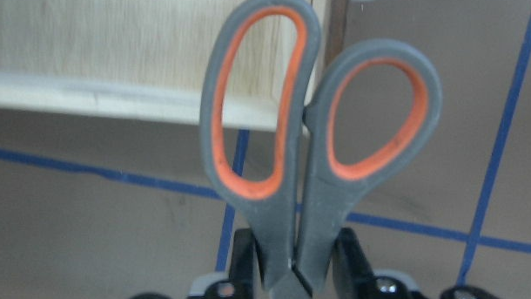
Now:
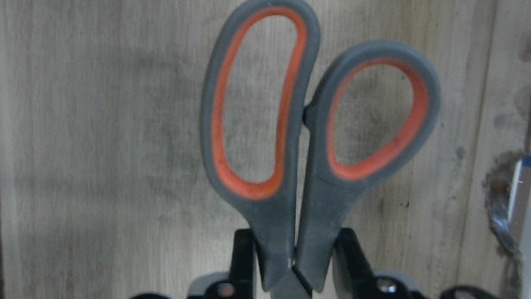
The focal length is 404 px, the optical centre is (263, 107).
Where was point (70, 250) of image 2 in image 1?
out of view
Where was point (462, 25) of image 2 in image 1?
out of view
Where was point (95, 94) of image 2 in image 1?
out of view
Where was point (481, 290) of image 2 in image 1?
on the gripper
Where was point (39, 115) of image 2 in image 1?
out of view
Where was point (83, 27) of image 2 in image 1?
out of view
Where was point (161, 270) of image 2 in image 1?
out of view
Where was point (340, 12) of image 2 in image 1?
out of view
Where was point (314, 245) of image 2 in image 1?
moved
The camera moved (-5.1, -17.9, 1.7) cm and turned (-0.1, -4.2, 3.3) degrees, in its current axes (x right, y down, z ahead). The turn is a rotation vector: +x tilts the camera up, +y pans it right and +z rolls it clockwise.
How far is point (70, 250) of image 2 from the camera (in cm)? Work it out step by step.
Match in image 1: out of view, so can't triangulate
Depth by eye ≈ 21.3 cm
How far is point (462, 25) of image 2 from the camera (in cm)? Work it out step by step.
Match in image 1: out of view, so can't triangulate
Depth by eye ≈ 18.6 cm
